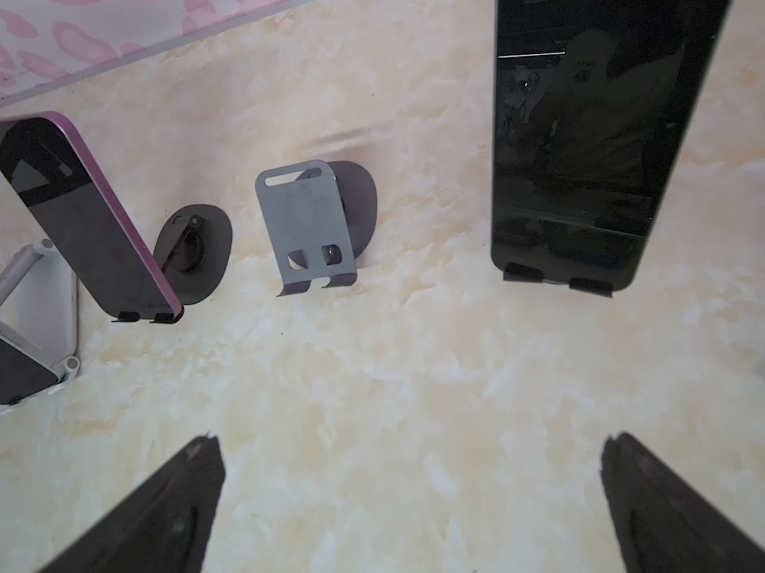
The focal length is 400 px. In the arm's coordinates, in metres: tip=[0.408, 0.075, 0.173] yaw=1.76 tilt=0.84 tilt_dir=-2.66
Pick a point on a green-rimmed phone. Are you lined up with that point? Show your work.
Green-rimmed phone: pixel (612, 109)
Going straight down, the gripper lands at: (488, 408)
Gap right in the picture ~ 0.067 m
Gap up in the picture ~ 0.105 m
Picture right, in the arm's axes = (cos(yaw), sin(yaw)) = (cos(1.76), sin(1.76)) = (-0.188, 0.982)
Picture up, in the arm's axes = (-sin(yaw), cos(yaw)) = (-0.982, -0.188)
Move = gap right * picture right + gap up * picture up = 0.067 * (-0.188, 0.982) + 0.105 * (-0.982, -0.188) = (-0.116, 0.046) m
New position = tip + move = (0.408, 0.075) + (-0.116, 0.046) = (0.292, 0.121) m
Length of the move = sqrt((-0.116)**2 + 0.046**2) = 0.125 m
Lined up (within 0.02 m)? 0.125 >= 0.02, so no
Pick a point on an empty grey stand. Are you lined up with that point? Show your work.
Empty grey stand: pixel (304, 226)
Going straight down, the gripper lands at: (488, 408)
Gap right in the picture ~ -0.113 m
Gap up in the picture ~ 0.110 m
Picture right, in the arm's axes = (cos(yaw), sin(yaw)) = (cos(1.76), sin(1.76)) = (-0.188, 0.982)
Picture up, in the arm's axes = (-sin(yaw), cos(yaw)) = (-0.982, -0.188)
Move = gap right * picture right + gap up * picture up = -0.113 * (-0.188, 0.982) + 0.110 * (-0.982, -0.188) = (-0.087, -0.132) m
New position = tip + move = (0.408, 0.075) + (-0.087, -0.132) = (0.321, -0.057) m
Length of the move = sqrt((-0.087)**2 + (-0.132)**2) = 0.158 m
Lined up (within 0.02 m)? 0.158 >= 0.02, so no
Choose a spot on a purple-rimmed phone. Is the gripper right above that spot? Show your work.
Purple-rimmed phone: pixel (80, 219)
Going straight down, the gripper lands at: (488, 408)
Gap right in the picture ~ -0.240 m
Gap up in the picture ~ 0.109 m
Picture right, in the arm's axes = (cos(yaw), sin(yaw)) = (cos(1.76), sin(1.76)) = (-0.188, 0.982)
Picture up, in the arm's axes = (-sin(yaw), cos(yaw)) = (-0.982, -0.188)
Move = gap right * picture right + gap up * picture up = -0.240 * (-0.188, 0.982) + 0.109 * (-0.982, -0.188) = (-0.062, -0.256) m
New position = tip + move = (0.408, 0.075) + (-0.062, -0.256) = (0.346, -0.181) m
Length of the move = sqrt((-0.062)**2 + (-0.256)**2) = 0.263 m
Lined up (within 0.02 m)? 0.263 >= 0.02, so no
